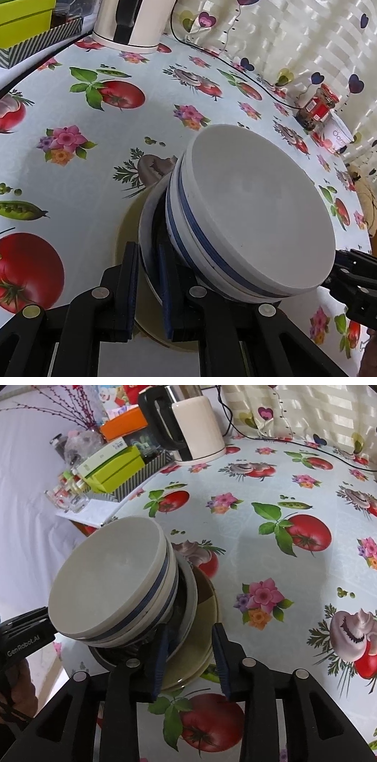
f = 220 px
Depth-wise, of the round desk seen at x=82, y=180 and the pale rimmed plate seen at x=147, y=239, the nearer is the pale rimmed plate.
The depth of the spot at x=300, y=107 exceeds that of the spot at x=114, y=29 by 31.1 centimetres.
As for the spot at x=78, y=74 and the spot at x=217, y=231, the farther away is the spot at x=78, y=74.
The spot at x=103, y=71 is at a depth of 29.3 centimetres.
When the spot at x=196, y=201 and the spot at x=260, y=158 are compared by camera distance, the farther is the spot at x=260, y=158.
